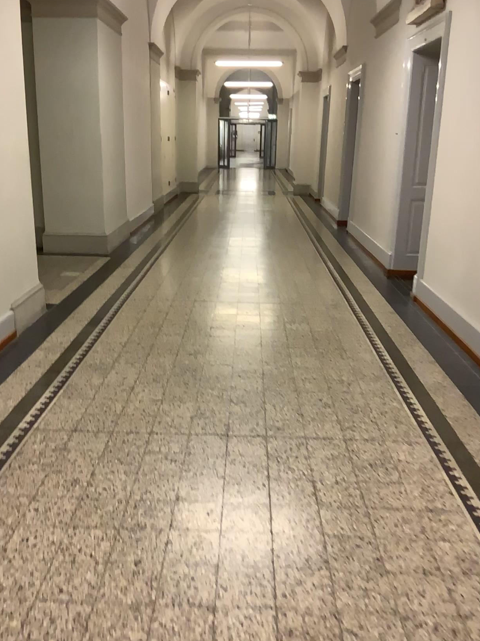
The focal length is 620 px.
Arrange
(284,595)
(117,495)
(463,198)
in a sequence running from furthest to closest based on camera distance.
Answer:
(463,198), (117,495), (284,595)

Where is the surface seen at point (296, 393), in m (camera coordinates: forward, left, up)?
(3.78, -0.34, -0.43)

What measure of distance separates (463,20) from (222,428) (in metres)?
3.54

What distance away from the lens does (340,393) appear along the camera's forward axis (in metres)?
3.80

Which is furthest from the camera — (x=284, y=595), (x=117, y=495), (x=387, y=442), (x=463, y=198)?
(x=463, y=198)

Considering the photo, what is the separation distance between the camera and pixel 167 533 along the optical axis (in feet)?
8.01

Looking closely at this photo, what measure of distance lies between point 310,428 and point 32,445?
1418 mm

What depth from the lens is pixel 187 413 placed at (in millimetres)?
3467

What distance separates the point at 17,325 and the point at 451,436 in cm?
314

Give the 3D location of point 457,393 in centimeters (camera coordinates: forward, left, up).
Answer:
(385, -132, -44)

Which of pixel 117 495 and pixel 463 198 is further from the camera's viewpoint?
pixel 463 198

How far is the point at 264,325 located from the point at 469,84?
2.37 metres

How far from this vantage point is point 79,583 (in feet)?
7.08

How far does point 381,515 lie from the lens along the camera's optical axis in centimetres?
259

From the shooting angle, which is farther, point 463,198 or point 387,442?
point 463,198

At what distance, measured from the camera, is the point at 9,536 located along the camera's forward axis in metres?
2.38

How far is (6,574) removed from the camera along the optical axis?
7.17 ft

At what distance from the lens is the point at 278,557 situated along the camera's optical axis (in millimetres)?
2327

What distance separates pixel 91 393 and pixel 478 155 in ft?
10.6

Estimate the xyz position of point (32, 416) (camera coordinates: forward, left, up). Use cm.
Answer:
(336, 112, -52)

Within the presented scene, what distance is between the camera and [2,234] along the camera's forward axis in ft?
14.4

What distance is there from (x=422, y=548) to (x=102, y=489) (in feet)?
4.35
